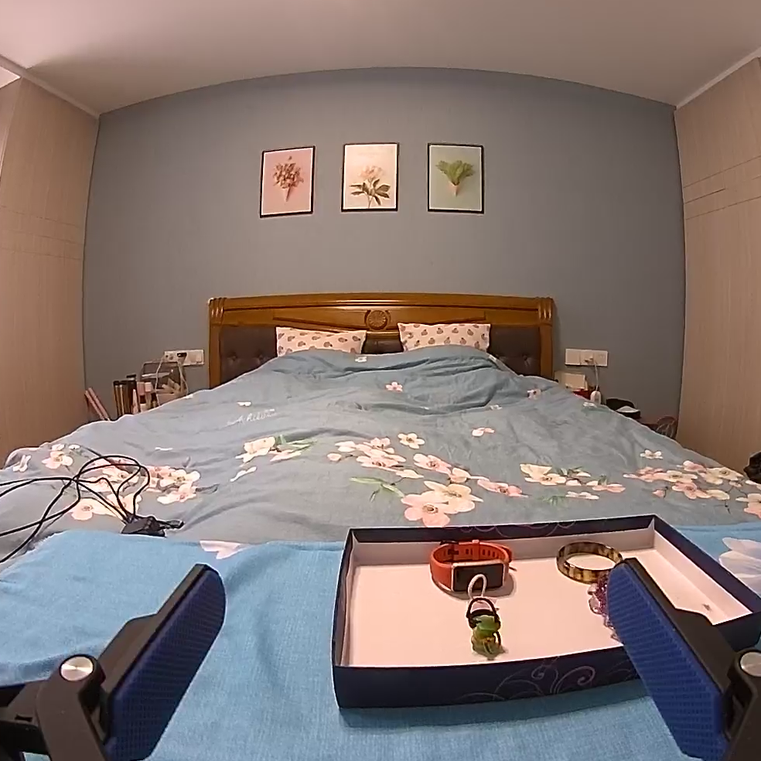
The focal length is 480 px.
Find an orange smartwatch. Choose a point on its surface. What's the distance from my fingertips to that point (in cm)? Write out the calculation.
Where the fingertips would meet: pixel (414, 555), depth ≈ 13.1 cm
Orange smartwatch: pixel (449, 569), depth ≈ 35.7 cm
Ahead = object depth - fingertip depth = 35.7 - 13.1 = 22.6 cm
Right of the fingertips ≈ 2.7 cm
Down from the fingertips ≈ 7.2 cm
Total distance = √(ahead² + right² + down²) = √(22.6² + 2.7² + 7.2²) = 23.9 cm
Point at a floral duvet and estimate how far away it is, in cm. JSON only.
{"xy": [213, 451], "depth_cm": 101.2}
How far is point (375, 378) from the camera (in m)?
1.959
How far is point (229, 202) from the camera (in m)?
2.262
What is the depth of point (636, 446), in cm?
115.2
